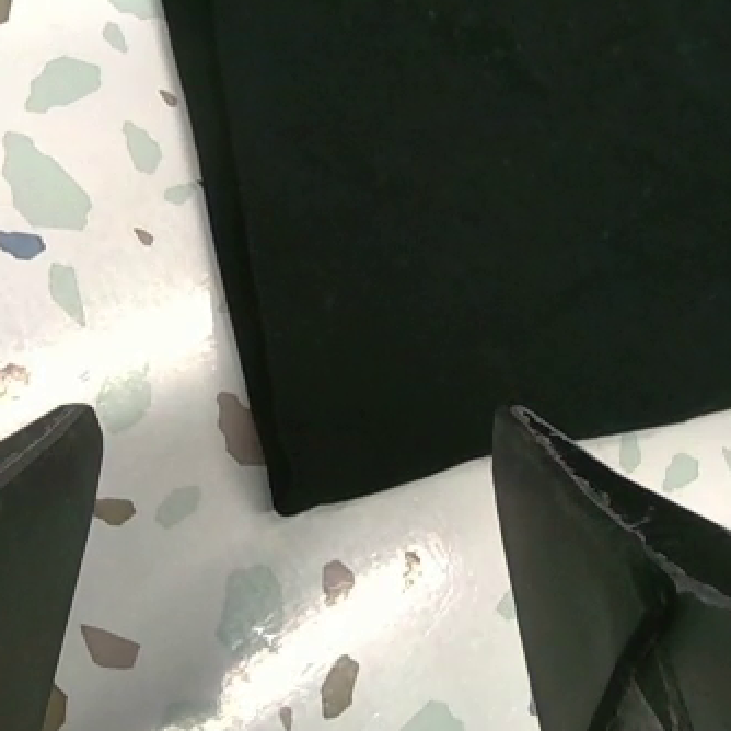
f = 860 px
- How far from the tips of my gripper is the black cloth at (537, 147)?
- Around 14.6 cm, I'd say.
